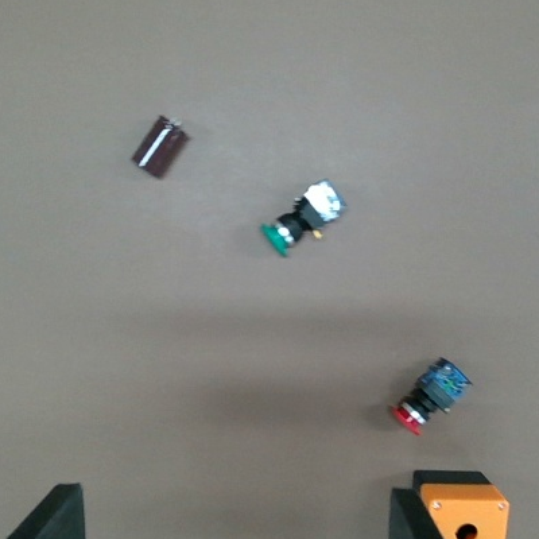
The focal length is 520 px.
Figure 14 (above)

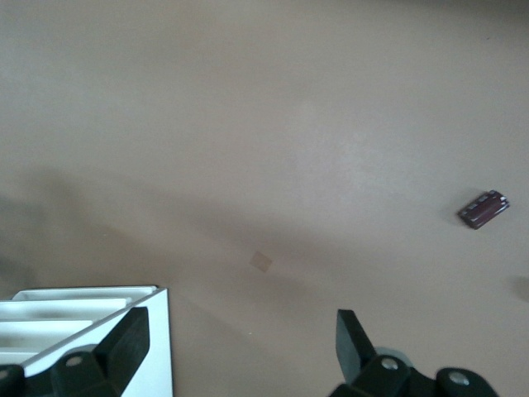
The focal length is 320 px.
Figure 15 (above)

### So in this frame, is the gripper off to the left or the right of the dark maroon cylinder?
Left.

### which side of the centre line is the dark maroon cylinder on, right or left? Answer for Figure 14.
Left.

